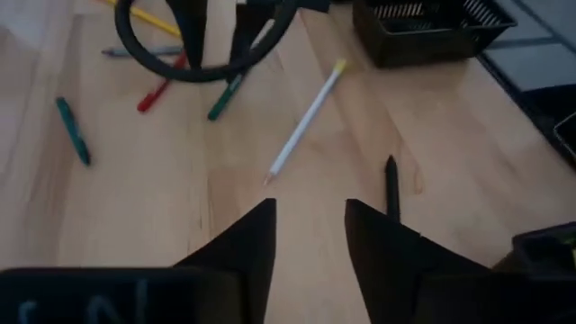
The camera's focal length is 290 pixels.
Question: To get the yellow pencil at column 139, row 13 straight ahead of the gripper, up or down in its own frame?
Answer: Go up.

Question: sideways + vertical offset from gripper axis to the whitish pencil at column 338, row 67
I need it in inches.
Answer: You'd move 1.7 in right and 1.8 in up.

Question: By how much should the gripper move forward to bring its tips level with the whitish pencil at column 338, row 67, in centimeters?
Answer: Approx. 24.6 cm.

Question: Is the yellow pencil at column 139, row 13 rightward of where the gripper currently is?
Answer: No

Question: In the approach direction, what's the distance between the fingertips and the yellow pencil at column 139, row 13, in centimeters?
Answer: It's 30.6 cm.

